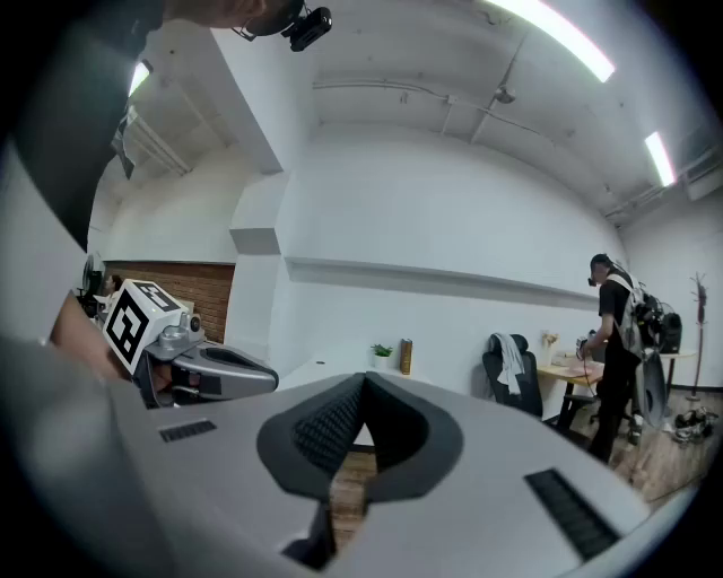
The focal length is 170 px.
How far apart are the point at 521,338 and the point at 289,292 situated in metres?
1.96

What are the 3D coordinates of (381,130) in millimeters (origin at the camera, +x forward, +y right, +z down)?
(1419, 173, -1683)

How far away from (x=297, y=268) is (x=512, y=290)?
1.92 metres

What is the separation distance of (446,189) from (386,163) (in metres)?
0.58

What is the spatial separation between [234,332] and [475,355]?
1885 mm

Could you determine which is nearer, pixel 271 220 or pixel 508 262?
pixel 271 220

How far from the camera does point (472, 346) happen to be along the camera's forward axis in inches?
47.98

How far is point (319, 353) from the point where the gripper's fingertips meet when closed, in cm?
125.0

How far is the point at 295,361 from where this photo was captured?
1213 millimetres

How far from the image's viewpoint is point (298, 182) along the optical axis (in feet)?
4.07

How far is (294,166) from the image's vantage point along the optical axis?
1226 mm

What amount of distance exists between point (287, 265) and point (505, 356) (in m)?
1.82

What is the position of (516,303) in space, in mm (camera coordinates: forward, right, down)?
(1268, 1402, 132)

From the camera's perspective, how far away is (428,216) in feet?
4.05

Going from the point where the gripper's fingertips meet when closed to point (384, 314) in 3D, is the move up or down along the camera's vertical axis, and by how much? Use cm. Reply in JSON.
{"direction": "down", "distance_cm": 14.0}

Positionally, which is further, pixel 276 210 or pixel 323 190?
pixel 323 190

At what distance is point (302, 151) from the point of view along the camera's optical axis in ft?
4.32

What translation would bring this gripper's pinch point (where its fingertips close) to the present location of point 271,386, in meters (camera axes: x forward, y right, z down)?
(0.040, -0.087, 0.046)

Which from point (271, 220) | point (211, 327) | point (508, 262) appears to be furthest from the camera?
point (211, 327)

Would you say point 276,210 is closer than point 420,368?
Yes

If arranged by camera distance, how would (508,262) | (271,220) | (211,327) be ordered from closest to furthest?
1. (271,220)
2. (508,262)
3. (211,327)

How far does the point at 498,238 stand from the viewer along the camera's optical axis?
3.960ft

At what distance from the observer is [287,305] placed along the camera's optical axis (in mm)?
1286

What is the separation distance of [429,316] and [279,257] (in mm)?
1211

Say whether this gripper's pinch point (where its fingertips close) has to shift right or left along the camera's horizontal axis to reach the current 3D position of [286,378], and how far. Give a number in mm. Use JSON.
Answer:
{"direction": "left", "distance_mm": 397}

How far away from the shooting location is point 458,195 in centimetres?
127.5

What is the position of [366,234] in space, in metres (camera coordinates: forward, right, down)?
(1.206, 0.012, -0.398)
